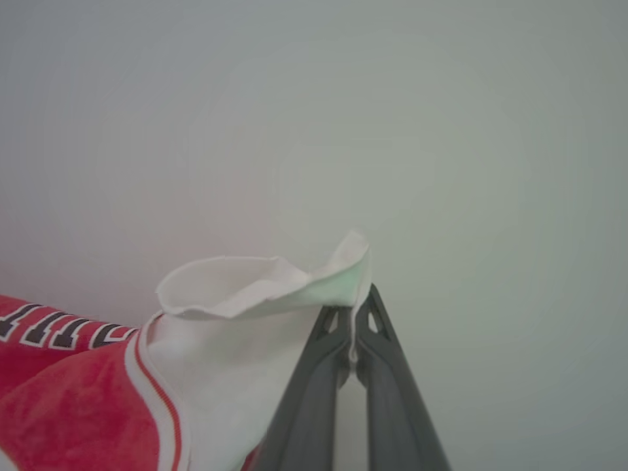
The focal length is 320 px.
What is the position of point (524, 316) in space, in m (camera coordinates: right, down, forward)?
(0.138, 0.054, 0.197)

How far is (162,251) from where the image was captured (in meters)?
0.225

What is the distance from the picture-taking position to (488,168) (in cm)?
20.1

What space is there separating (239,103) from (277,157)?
4.1 cm

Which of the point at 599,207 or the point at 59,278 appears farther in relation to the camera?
the point at 59,278

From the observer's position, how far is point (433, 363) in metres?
0.219

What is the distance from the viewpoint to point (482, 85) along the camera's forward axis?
0.631 ft

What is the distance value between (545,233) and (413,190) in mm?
88

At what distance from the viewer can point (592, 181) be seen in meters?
0.185

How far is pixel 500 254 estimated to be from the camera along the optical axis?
19.7cm

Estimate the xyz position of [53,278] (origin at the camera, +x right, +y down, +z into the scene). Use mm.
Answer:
(-175, 29, 231)

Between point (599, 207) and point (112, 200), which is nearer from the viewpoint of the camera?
point (599, 207)

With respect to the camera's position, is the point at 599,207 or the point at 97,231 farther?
the point at 97,231

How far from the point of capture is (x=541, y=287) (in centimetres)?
19.0

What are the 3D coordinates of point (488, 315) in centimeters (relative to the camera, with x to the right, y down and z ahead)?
(11.7, 5.4, 20.4)

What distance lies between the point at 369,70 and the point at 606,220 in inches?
6.95

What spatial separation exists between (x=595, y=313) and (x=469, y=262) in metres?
0.087

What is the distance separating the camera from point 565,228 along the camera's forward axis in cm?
18.4

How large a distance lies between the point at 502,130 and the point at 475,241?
74 mm

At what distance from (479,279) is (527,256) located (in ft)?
0.109

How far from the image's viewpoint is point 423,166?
0.207 m
